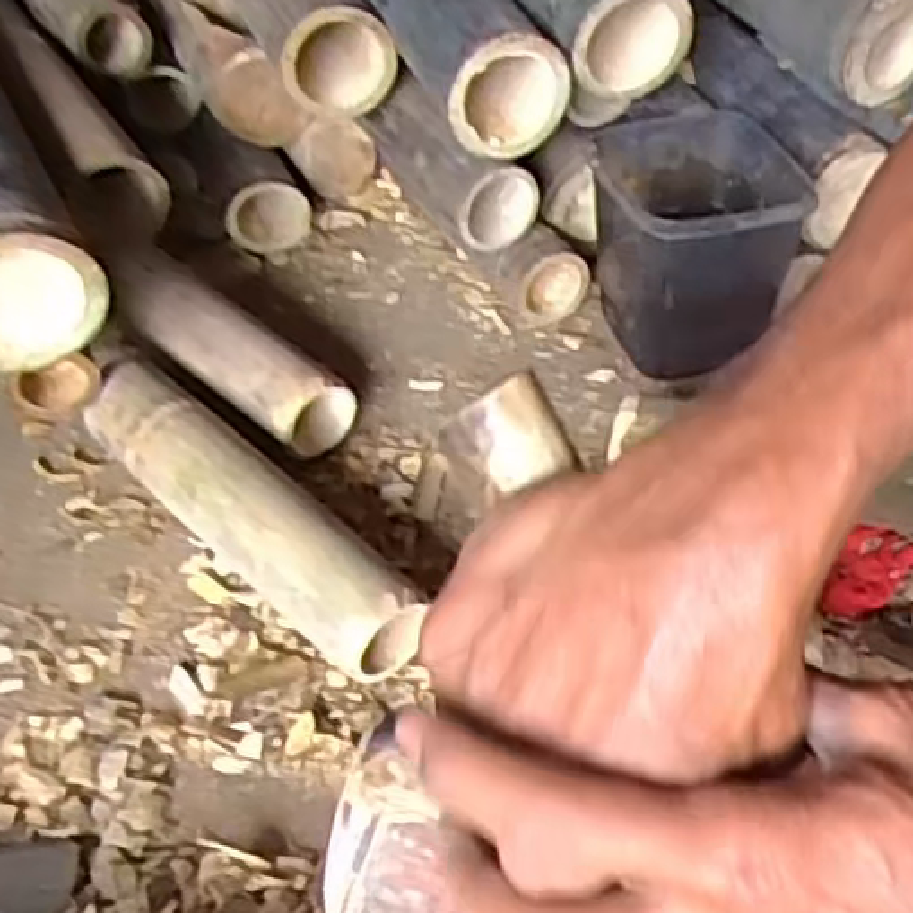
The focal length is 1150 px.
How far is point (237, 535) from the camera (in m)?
0.583
